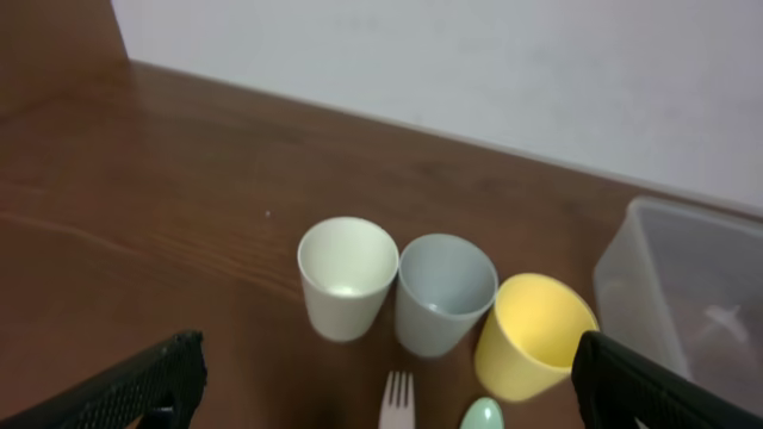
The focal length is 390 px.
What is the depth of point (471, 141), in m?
0.603
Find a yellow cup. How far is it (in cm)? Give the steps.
Pixel: (541, 317)
Endpoints: (493, 394), (563, 285)
Size in pixels = sqrt((563 - 493)^2 + (394 - 285)^2) = 130 px
Physical size: about 10.4 cm
Distance from the camera = focal length * physical size / size in pixels = 390 * 10.4 / 130 = 31.2 cm
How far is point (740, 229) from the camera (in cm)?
36.7
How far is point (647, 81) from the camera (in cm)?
49.1
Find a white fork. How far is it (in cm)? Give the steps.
Pixel: (401, 385)
Endpoints: (383, 400), (414, 400)
Size in pixels = 414 - 383 = 31 px
Physical size: about 2.4 cm
Distance from the camera = focal length * physical size / size in pixels = 390 * 2.4 / 31 = 30.2 cm
